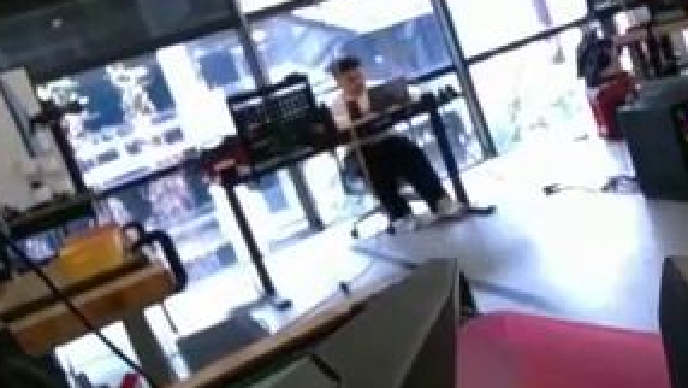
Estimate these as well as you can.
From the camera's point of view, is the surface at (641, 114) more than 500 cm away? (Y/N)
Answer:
N
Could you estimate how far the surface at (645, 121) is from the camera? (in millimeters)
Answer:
3454 mm
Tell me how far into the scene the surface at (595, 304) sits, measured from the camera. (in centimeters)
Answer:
263.3 cm
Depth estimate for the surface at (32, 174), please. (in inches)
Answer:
145.1 in
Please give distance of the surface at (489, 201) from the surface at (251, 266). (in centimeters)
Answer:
137.0 cm
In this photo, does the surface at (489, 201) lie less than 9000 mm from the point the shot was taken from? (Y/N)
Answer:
Y
